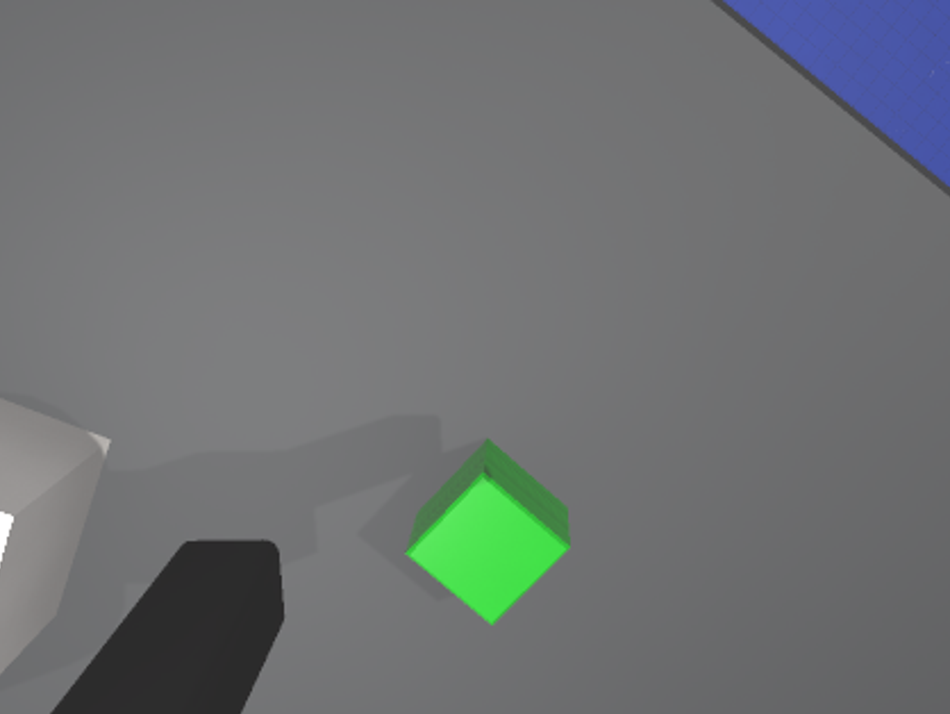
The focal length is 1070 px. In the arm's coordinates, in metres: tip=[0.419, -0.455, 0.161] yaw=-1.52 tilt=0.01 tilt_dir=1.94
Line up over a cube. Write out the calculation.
Cube: at (489, 533)
Going straight down, the gripper lands at: (573, 327)
Offset right in the image ≈ -0.020 m
Offset up in the image ≈ -0.042 m
Image right, in the arm's axes = (cos(yaw), sin(yaw)) = (cos(-1.52), sin(-1.52)) = (0.051, -0.999)
Image up, in the arm's axes = (-sin(yaw), cos(yaw)) = (0.999, 0.051)
Move = offset right × image right + offset up × image up = -0.020 × (0.051, -0.999) + (-0.042) × (0.999, 0.051) = (-0.043, 0.018) m
New position = tip + move = (0.419, -0.455) + (-0.043, 0.018) = (0.376, -0.437) m
Length of the move = √((-0.043)² + 0.018²) = 0.047 m
Lined up before moving (within 0.02 m)? 0.047 ≥ 0.02, so no
